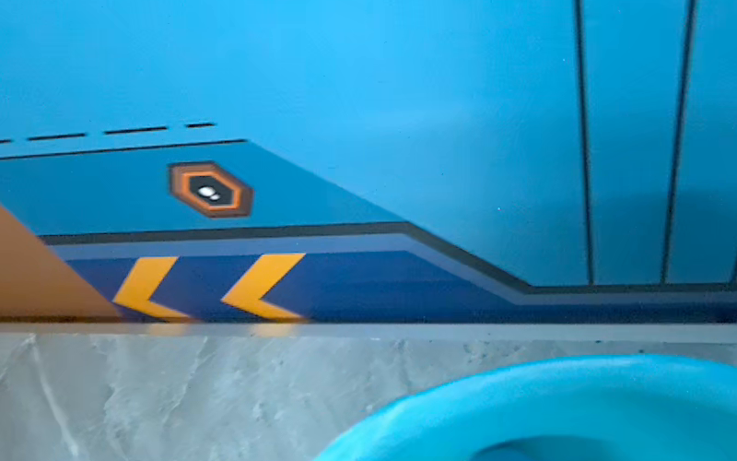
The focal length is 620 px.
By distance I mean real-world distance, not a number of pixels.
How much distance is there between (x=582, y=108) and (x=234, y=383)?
258 millimetres

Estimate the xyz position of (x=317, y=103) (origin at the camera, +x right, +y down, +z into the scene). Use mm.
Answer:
(-21, -51, 264)

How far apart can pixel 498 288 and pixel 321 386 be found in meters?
0.115

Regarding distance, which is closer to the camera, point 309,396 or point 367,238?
point 367,238

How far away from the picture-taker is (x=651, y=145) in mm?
247

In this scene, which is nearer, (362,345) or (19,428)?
(362,345)

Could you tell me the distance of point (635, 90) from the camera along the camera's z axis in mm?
225

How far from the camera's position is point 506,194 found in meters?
0.289

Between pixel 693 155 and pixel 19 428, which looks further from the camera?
pixel 19 428

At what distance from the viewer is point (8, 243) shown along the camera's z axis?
16.15 inches

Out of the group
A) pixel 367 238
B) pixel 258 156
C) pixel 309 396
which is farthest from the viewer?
pixel 309 396

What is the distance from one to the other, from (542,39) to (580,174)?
75 mm

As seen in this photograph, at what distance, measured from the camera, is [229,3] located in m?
0.230

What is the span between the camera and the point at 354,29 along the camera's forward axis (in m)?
0.229

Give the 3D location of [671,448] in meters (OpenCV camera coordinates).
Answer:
(0.078, 0.052, 0.158)

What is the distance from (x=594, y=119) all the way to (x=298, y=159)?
13.7 centimetres

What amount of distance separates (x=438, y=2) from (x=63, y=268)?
317 mm

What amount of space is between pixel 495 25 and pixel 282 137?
0.114 m

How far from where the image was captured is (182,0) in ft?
0.766

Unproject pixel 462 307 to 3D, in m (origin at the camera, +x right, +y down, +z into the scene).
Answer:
(0.058, 0.041, 0.372)

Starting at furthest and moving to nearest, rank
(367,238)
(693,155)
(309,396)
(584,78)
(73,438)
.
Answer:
(73,438), (309,396), (367,238), (693,155), (584,78)

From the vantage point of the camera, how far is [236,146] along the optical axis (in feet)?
0.970

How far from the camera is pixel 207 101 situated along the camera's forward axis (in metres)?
0.275
